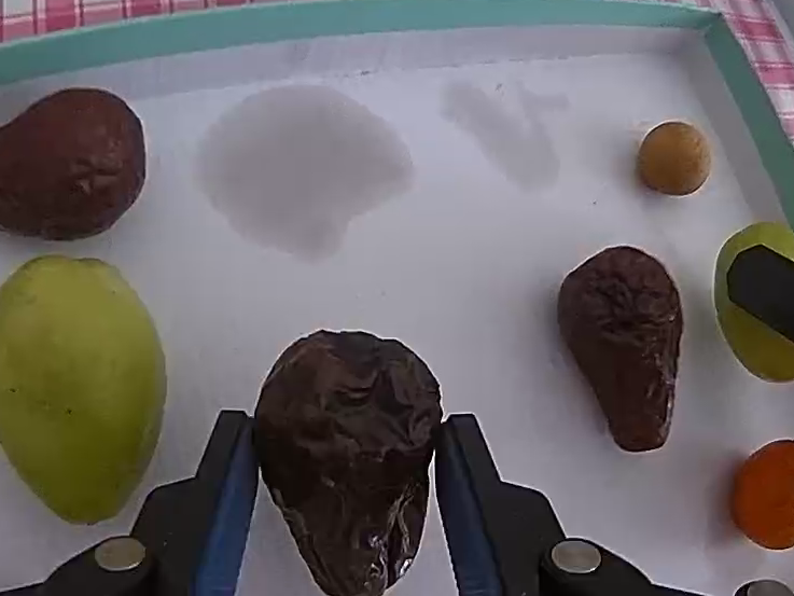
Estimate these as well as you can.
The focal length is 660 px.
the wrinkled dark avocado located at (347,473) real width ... 0.03 metres.
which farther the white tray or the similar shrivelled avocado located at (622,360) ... The white tray.
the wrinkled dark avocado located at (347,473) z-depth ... 0.10 metres.
